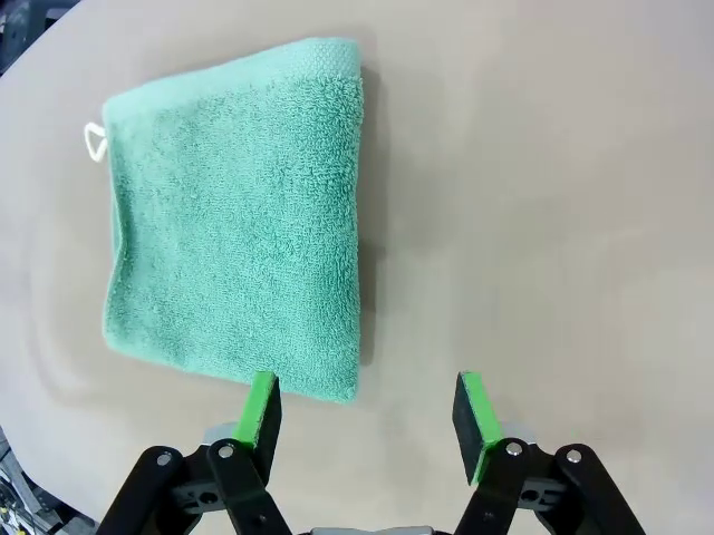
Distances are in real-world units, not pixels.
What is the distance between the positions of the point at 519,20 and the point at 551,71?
1.19 inches

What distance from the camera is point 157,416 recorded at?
0.994 feet

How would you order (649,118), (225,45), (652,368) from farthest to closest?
(225,45) → (652,368) → (649,118)

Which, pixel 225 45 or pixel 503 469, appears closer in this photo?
pixel 503 469

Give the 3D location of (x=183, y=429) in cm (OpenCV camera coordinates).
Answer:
(-14.5, 12.7, 29.6)

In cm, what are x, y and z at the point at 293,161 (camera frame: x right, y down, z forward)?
(-3.1, -5.5, 18.6)

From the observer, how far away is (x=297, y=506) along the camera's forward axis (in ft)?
0.919

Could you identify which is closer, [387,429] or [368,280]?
[368,280]

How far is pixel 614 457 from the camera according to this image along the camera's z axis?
0.196m

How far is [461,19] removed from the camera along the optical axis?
0.165 metres

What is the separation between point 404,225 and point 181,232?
0.436 feet

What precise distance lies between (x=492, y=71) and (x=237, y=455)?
0.188 m

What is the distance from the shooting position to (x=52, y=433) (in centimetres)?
40.4

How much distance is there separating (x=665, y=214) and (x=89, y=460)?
59.2cm

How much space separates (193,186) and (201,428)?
18.9 cm

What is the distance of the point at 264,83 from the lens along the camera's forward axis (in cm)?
17.9

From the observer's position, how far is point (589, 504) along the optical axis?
0.069 m

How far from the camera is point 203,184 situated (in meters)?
0.213

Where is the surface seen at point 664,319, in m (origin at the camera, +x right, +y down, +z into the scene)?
(0.162, 0.023, 0.170)

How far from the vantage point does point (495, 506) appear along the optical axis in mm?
73

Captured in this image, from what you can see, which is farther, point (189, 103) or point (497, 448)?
point (189, 103)

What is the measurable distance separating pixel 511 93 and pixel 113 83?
0.267m

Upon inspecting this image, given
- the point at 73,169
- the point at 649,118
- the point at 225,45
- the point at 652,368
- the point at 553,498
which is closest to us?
the point at 553,498
